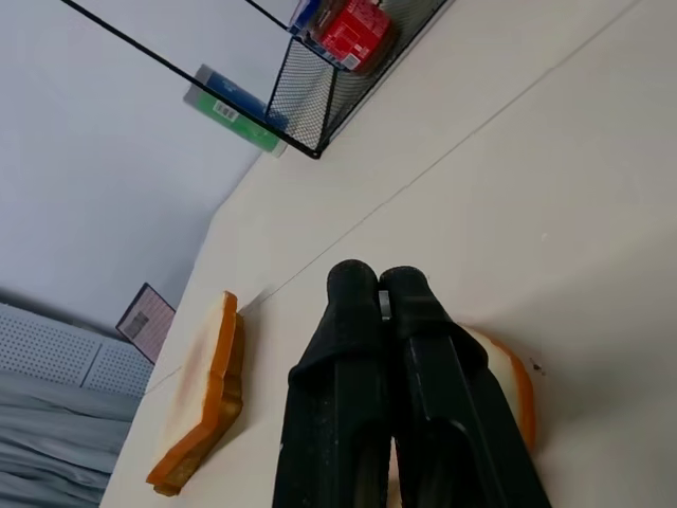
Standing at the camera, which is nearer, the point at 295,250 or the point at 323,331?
the point at 323,331

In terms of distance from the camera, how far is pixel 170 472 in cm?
30.6

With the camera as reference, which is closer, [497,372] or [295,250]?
[497,372]

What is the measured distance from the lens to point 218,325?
317 mm

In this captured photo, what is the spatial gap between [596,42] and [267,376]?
0.831ft

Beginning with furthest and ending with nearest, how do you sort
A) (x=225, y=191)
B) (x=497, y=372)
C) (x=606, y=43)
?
(x=225, y=191), (x=606, y=43), (x=497, y=372)

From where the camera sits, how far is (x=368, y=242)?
0.247 m

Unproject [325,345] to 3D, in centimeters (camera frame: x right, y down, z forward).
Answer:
(-0.1, 1.4, 6.7)

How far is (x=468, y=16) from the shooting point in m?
0.274

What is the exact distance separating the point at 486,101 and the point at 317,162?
22.1 centimetres

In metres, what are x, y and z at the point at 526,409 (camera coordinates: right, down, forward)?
(0.051, 0.041, 0.110)

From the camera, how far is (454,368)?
0.061m

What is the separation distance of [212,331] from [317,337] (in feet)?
0.892

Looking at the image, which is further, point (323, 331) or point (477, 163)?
point (477, 163)

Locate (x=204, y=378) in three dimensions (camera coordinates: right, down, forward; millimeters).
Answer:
(-90, 85, 289)

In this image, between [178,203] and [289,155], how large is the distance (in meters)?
0.435

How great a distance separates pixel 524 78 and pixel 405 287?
15.9 cm

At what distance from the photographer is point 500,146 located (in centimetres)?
18.6

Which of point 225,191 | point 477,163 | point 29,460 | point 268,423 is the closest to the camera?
point 477,163

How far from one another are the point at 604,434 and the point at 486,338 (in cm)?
4.1

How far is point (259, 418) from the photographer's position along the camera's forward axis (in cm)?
26.2

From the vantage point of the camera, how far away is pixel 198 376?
1.001 ft

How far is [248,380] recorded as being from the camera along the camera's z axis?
30.5cm
